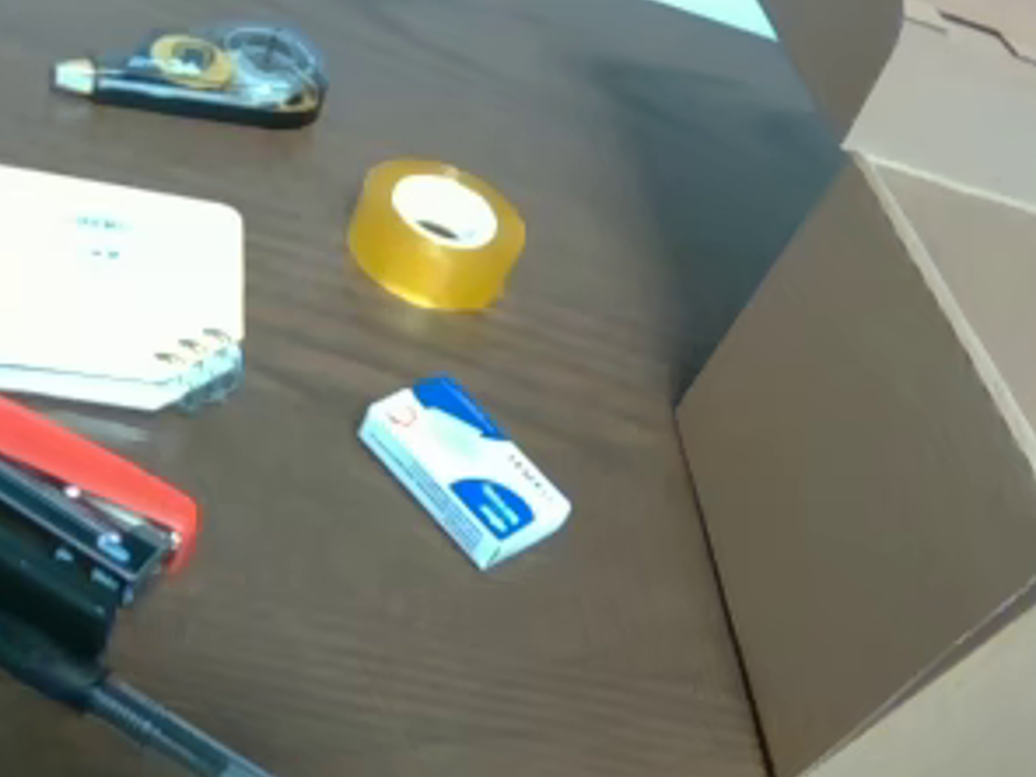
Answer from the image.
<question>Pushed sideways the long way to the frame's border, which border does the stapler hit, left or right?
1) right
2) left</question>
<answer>1</answer>
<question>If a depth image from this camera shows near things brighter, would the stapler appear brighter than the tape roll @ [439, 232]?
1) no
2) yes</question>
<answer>2</answer>
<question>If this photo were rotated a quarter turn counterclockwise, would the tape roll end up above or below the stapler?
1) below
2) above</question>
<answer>2</answer>
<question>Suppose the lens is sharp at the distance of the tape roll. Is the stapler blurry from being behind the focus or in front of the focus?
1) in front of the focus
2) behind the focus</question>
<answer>1</answer>
